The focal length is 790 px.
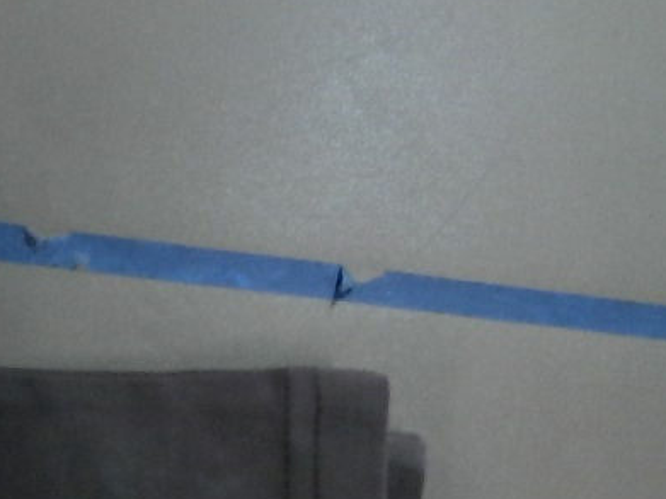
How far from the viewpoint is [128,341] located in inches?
7.01

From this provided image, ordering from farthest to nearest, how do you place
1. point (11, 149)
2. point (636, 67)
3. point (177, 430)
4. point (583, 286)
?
point (636, 67) > point (583, 286) > point (11, 149) > point (177, 430)

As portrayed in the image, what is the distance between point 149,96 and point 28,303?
6.6 cm

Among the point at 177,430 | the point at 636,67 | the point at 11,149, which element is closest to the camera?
the point at 177,430

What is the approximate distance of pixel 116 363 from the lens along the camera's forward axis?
6.90 inches

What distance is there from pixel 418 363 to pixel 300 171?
0.195ft

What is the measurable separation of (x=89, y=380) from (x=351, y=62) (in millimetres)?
119

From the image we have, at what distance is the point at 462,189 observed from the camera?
0.729ft

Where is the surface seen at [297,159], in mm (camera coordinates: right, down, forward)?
(-10, -24, 213)

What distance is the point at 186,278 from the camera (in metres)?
0.189

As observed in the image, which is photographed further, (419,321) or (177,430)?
(419,321)

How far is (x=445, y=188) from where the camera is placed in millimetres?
221

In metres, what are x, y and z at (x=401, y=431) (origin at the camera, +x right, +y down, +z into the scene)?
(0.016, 0.043, 0.186)

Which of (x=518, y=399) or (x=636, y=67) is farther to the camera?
(x=636, y=67)

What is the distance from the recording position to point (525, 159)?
23.3 centimetres

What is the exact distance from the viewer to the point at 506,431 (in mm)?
193

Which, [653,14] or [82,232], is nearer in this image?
[82,232]

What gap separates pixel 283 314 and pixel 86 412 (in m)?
0.053

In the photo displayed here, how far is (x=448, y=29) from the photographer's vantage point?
0.813ft

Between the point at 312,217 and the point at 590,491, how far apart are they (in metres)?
0.095

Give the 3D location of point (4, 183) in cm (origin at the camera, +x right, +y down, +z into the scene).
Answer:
(-8.0, -1.6, 18.7)

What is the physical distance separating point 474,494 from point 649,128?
0.430 feet

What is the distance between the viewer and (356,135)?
0.221m
